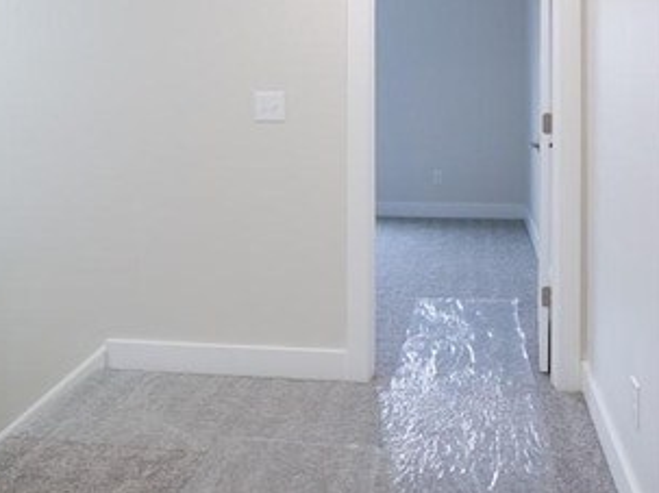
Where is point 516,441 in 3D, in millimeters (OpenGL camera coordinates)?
(610, -635, -2591)

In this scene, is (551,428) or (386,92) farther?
(386,92)

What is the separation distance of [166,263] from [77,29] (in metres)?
1.03

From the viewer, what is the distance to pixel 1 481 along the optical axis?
7.92ft

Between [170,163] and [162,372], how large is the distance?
86cm

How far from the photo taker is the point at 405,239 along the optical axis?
6.71 metres

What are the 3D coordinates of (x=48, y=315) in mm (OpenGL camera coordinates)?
(-1178, -290, -3501)

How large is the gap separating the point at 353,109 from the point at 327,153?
0.67 ft

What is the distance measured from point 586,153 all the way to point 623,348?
99 cm

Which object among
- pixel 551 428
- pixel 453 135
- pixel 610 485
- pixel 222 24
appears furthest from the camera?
pixel 453 135

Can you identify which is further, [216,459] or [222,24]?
[222,24]

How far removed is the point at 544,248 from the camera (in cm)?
331

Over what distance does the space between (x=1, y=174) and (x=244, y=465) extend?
1794 millimetres

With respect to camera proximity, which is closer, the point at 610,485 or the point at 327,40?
the point at 610,485

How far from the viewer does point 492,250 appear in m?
6.11

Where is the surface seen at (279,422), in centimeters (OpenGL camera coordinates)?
(-17, -61, -282)

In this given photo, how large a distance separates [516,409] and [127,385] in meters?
1.51

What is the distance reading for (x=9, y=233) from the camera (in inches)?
138

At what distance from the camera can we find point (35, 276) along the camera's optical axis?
3.50m

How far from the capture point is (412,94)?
7.83m

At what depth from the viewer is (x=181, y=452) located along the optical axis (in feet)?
8.49

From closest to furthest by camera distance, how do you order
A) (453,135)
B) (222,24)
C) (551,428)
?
(551,428) → (222,24) → (453,135)

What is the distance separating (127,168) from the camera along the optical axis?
337 centimetres
